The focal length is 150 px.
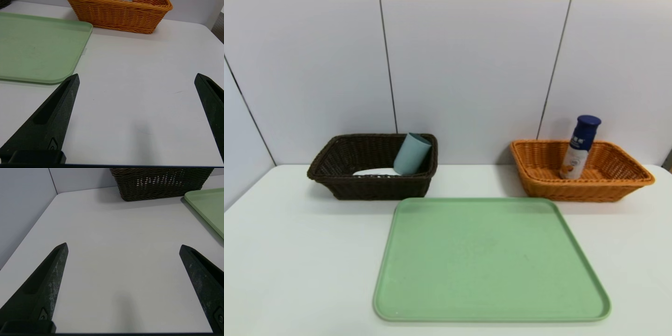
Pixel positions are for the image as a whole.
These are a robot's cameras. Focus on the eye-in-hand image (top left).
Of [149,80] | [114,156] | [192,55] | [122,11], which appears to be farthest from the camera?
[122,11]

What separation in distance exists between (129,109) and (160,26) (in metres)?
0.39

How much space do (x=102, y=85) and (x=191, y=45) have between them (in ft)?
1.01

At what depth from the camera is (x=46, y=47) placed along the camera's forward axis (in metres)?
0.35

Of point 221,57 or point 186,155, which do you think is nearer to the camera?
point 186,155

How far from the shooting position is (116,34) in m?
0.44

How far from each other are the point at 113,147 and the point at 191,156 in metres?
0.10

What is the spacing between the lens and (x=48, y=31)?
1.358ft

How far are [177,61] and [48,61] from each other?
0.936 ft

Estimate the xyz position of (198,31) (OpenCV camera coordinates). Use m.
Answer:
(0.304, -0.185, 0.508)

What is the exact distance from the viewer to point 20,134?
6.9 centimetres

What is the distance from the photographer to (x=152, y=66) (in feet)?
1.07

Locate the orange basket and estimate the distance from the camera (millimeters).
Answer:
(122, 16), 418 millimeters

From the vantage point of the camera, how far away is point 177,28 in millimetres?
516

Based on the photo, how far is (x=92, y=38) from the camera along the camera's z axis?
409mm

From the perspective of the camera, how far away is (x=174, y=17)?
1.874ft

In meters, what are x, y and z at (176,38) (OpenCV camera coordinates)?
(0.197, -0.140, 0.449)

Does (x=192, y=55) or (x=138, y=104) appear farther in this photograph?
(x=192, y=55)
